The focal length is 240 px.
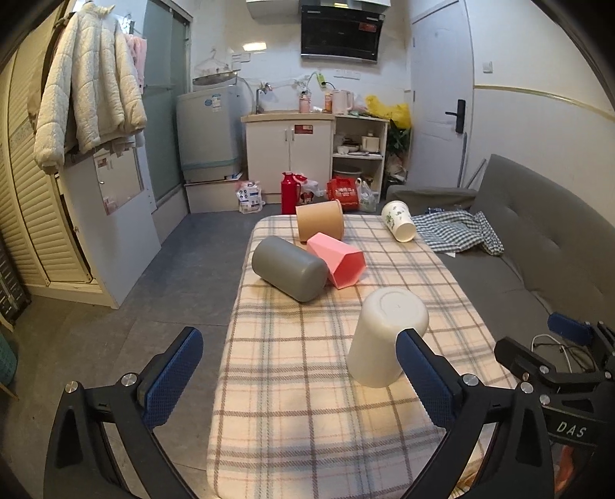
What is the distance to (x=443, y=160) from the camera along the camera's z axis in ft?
4.666

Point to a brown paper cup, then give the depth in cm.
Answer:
[320, 221], 44.6 cm

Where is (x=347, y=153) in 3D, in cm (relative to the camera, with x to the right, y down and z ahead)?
(43.7, -97.3, 191.7)

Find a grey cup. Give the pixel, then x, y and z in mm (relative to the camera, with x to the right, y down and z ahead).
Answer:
(290, 268), at (-11, 7, 324)

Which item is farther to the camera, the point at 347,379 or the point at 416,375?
the point at 347,379

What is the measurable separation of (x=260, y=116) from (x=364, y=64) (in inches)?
47.47

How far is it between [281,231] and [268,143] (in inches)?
60.02

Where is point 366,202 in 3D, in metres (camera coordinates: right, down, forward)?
(0.559, -0.499, 1.849)

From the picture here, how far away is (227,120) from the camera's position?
1.519 meters

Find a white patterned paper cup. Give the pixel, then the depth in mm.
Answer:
(400, 221), 474 mm

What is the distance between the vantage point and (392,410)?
0.206m

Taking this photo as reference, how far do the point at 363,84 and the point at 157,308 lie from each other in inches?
96.91

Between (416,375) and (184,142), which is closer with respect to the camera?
(416,375)

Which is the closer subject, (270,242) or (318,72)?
(270,242)

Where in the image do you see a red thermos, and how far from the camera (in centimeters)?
(287, 192), 166.8 centimeters

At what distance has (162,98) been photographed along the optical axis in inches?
48.61

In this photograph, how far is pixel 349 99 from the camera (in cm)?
163.8

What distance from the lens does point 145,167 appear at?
1.221m

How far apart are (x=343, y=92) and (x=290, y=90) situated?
1.707ft

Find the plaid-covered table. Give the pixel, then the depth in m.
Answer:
(292,403), 0.220 m

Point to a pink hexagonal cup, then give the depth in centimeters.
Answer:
(340,259), 34.2 centimeters

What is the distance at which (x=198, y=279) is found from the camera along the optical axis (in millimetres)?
1195

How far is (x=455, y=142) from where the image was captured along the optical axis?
1.236 meters
